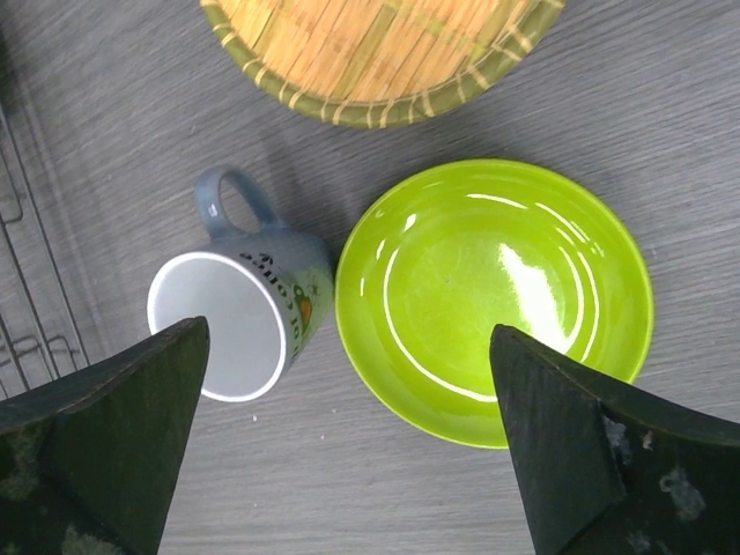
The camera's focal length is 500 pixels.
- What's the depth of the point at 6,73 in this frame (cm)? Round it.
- 31 cm
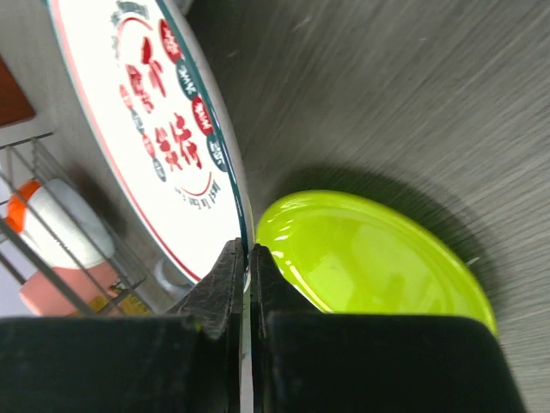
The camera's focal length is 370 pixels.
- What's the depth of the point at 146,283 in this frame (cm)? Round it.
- 54 cm
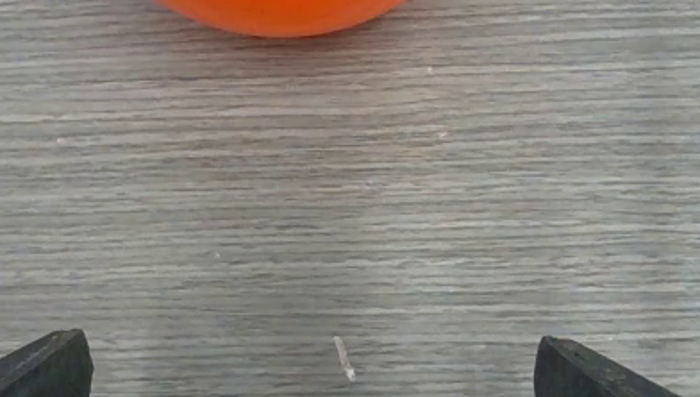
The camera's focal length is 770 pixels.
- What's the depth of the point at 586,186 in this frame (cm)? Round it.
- 19 cm
